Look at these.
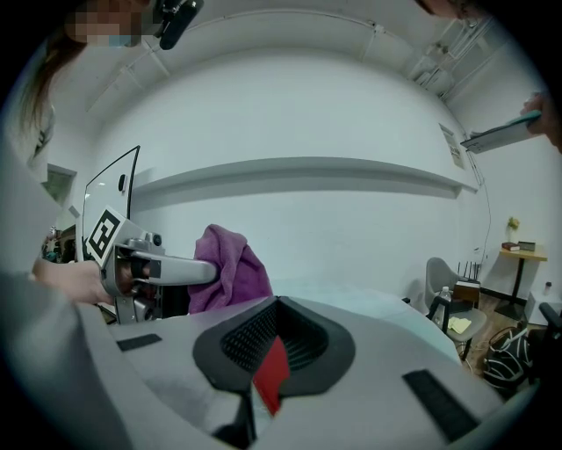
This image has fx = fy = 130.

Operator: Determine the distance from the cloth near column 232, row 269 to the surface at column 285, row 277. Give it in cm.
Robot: ~74.1 centimeters.
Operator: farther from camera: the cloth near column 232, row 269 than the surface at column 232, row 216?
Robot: Nope.
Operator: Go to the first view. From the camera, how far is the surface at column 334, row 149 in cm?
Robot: ~67.7 centimeters.
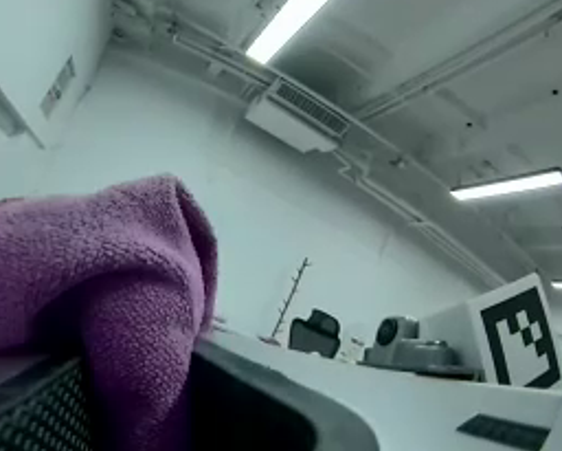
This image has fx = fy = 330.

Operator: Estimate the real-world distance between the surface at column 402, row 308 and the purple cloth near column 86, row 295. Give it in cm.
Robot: ~534.7 centimeters.
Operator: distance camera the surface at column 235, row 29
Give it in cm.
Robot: ~277.4 centimeters.
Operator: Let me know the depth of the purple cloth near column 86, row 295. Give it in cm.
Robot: ~7.4 centimeters.
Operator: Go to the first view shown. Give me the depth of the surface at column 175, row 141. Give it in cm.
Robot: ~70.0 centimeters.
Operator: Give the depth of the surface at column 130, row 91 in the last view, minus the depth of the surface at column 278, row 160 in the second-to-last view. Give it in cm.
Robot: 245.1 centimeters.
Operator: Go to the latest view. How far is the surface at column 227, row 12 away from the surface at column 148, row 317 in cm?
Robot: ~330.0 centimeters.
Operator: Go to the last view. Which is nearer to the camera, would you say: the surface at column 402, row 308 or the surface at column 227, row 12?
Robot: The surface at column 227, row 12.
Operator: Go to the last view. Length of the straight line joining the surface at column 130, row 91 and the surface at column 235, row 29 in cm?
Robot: ~134.1 centimeters.
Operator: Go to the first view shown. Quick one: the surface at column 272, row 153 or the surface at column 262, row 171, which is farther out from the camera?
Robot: The surface at column 262, row 171.
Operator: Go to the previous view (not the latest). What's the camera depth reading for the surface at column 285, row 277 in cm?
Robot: ~82.9 centimeters.
